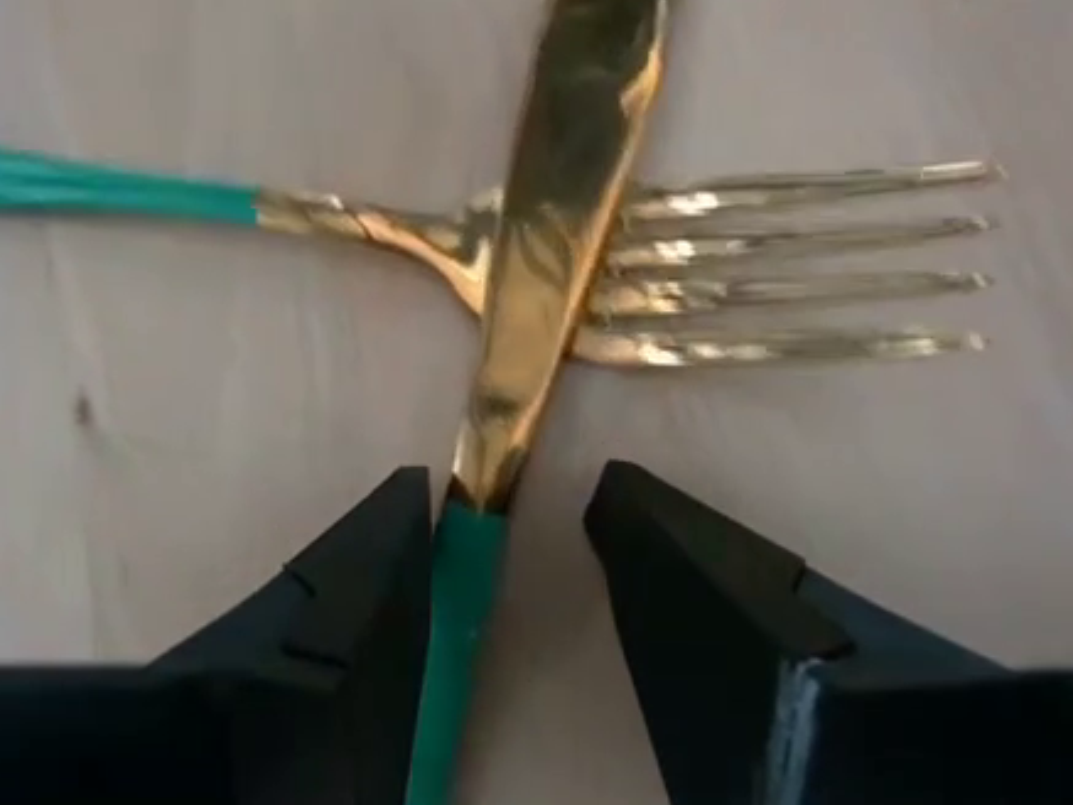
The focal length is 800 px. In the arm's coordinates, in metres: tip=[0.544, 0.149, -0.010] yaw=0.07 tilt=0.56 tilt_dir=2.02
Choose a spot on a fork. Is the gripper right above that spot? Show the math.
Fork: at (403, 222)
Going straight down, the gripper lands at: (527, 512)
Offset right in the picture ≈ -0.014 m
Offset up in the picture ≈ 0.036 m
Picture right, in the arm's axes = (cos(yaw), sin(yaw)) = (cos(0.07), sin(0.07)) = (0.998, 0.070)
Picture up, in the arm's axes = (-sin(yaw), cos(yaw)) = (-0.070, 0.998)
Move = offset right × picture right + offset up × picture up = -0.014 × (0.998, 0.070) + 0.036 × (-0.070, 0.998) = (-0.016, 0.035) m
Goal = tip + move = (0.544, 0.149) + (-0.016, 0.035) = (0.528, 0.184) m
Length of the move = √((-0.016)² + 0.035²) = 0.038 m
Lined up (within 0.02 m)? 0.038 ≥ 0.02, so no
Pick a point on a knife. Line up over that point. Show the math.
Knife: at (556, 204)
Going straight down, the gripper lands at: (527, 512)
Offset right in the picture ≈ 0.007 m
Offset up in the picture ≈ 0.037 m
Picture right, in the arm's axes = (cos(yaw), sin(yaw)) = (cos(0.07), sin(0.07)) = (0.998, 0.070)
Picture up, in the arm's axes = (-sin(yaw), cos(yaw)) = (-0.070, 0.998)
Move = offset right × picture right + offset up × picture up = 0.007 × (0.998, 0.070) + 0.037 × (-0.070, 0.998) = (0.004, 0.037) m
Goal = tip + move = (0.544, 0.149) + (0.004, 0.037) = (0.548, 0.186) m
Length of the move = √(0.004² + 0.037²) = 0.037 m
Lined up already (within 0.02 m)? 0.037 ≥ 0.02, so no
